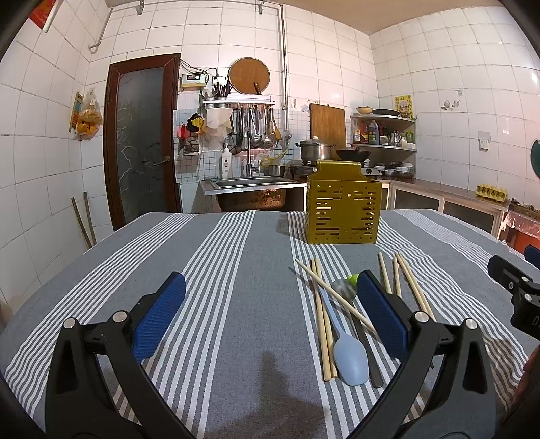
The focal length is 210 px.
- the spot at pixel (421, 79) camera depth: 56 in.
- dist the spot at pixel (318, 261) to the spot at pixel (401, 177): 75 in.
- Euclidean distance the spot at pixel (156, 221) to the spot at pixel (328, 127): 73 in.
